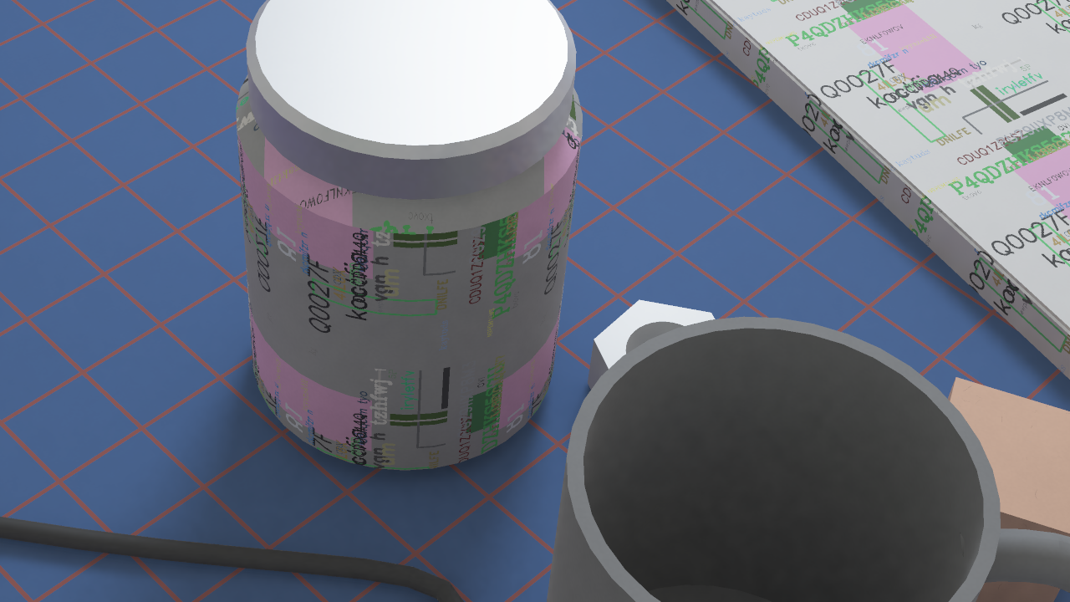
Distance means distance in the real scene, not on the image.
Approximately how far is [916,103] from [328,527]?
0.218 meters

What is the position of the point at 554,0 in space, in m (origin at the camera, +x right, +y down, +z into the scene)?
(0.006, -0.095, 0.559)

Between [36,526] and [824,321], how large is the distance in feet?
0.682

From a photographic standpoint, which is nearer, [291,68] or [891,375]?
[891,375]

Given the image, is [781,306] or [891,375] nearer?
[891,375]

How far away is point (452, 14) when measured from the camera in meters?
0.381

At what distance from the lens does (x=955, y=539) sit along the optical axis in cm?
33.4

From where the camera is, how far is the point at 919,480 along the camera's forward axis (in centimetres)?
34.6

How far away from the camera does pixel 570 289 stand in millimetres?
474

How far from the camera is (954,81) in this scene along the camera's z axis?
0.524 m

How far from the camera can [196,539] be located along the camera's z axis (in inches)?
16.19

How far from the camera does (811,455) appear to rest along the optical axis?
1.205ft

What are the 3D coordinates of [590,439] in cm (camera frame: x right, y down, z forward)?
(1.0, 2.6, 33.0)

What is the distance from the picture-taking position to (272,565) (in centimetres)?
40.4

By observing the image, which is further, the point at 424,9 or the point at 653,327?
the point at 653,327

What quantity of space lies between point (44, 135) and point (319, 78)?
16.5 cm

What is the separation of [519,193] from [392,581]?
0.097 metres

